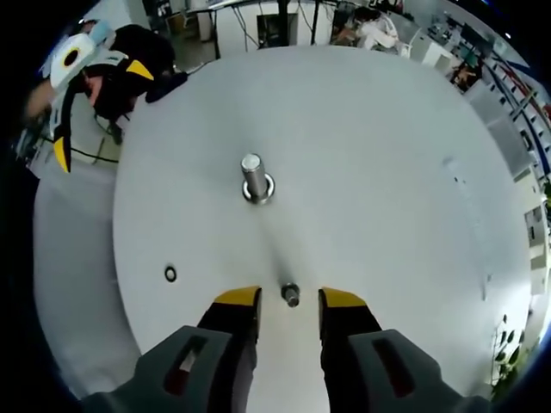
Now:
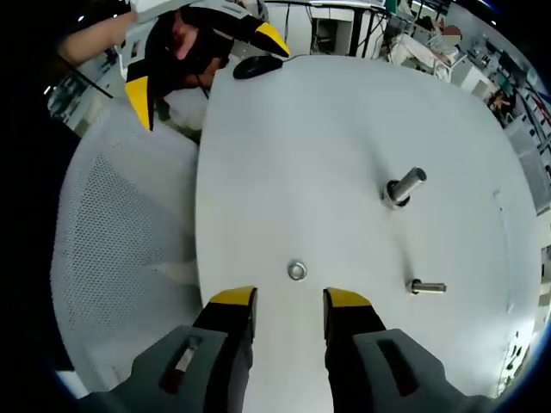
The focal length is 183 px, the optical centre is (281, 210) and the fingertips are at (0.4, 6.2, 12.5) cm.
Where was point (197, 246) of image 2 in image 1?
[117, 268]
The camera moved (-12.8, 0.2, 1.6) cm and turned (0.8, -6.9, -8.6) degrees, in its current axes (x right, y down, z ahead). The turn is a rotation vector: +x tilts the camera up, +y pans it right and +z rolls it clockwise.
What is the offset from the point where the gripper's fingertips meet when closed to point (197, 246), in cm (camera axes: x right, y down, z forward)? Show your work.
Same point in image 1: (117, 268)
Lens distortion: too large to triangulate
Estimated depth ≈ 19.2 cm
Right of the camera ≈ -9.7 cm
Down from the camera ≈ 4.2 cm
From the fingertips = (right, down, depth) − fingertips = (-9.7, 4.2, 19.2) − (0.4, 6.2, 12.5) = (-10.1, -2.0, 6.7) cm
Between the fingers? no
